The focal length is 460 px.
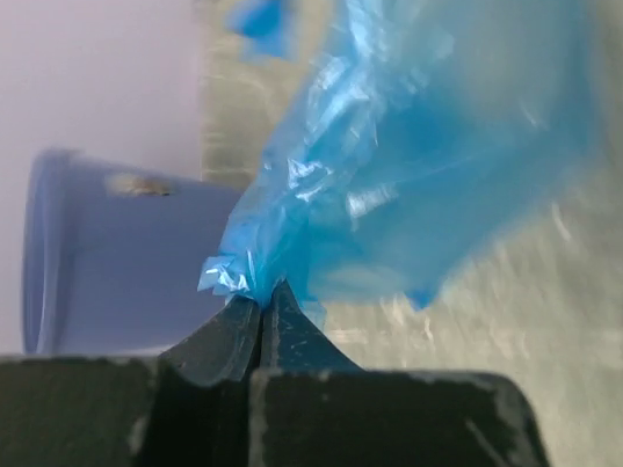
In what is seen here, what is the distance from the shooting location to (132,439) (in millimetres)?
31

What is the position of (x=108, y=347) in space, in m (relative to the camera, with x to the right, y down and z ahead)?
(-0.216, 0.121, 0.473)

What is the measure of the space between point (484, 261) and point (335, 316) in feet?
0.601

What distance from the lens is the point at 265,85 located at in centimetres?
62.7

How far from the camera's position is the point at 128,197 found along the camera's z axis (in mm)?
459

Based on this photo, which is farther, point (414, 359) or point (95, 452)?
point (414, 359)

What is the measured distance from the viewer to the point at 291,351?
82 millimetres

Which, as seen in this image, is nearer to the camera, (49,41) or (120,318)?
(120,318)

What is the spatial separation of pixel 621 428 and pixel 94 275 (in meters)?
0.423

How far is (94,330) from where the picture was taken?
17.29 inches

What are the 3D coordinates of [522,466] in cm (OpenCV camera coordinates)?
(1.4, 1.5, 3.1)

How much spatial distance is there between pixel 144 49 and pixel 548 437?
796 mm

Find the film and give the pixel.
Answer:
(430, 143)

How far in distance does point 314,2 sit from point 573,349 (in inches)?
18.19

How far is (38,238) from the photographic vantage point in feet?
1.891

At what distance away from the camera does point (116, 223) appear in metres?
0.437

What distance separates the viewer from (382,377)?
0.034m

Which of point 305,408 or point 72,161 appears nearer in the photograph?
point 305,408
